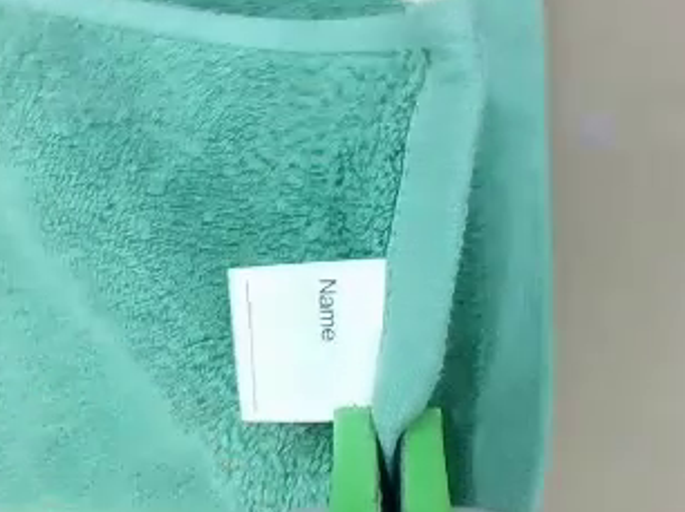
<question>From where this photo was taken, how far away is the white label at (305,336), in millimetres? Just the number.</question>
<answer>147</answer>
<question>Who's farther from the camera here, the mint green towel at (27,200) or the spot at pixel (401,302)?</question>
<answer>mint green towel at (27,200)</answer>
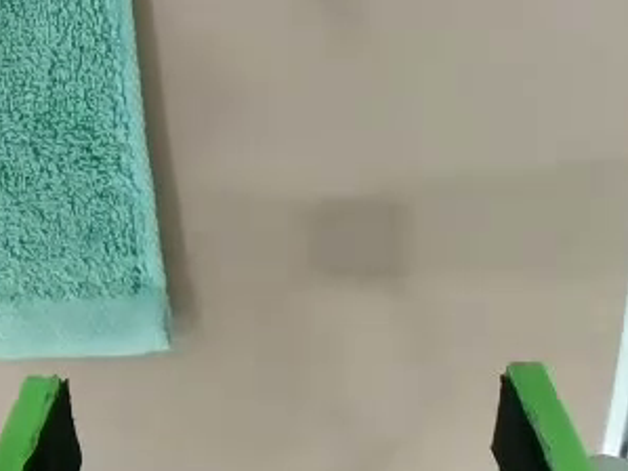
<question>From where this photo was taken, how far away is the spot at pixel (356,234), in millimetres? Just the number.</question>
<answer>207</answer>
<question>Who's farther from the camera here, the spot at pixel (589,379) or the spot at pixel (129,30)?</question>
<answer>spot at pixel (589,379)</answer>
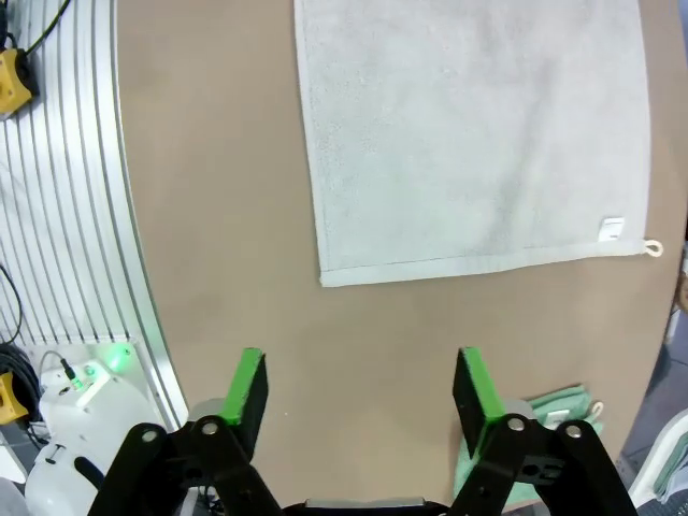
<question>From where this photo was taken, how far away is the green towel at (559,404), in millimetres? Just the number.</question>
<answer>396</answer>
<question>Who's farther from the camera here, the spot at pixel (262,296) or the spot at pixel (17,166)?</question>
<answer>spot at pixel (17,166)</answer>
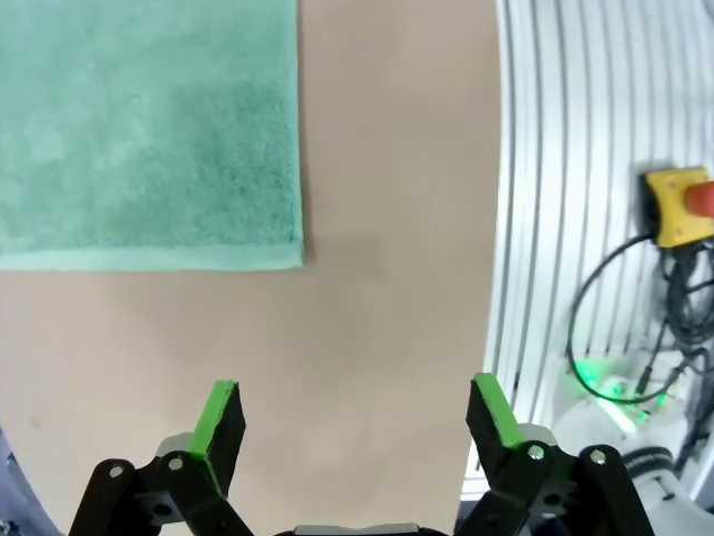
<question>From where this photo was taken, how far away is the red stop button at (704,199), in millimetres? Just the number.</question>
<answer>289</answer>
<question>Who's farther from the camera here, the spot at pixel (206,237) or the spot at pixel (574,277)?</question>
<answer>spot at pixel (574,277)</answer>
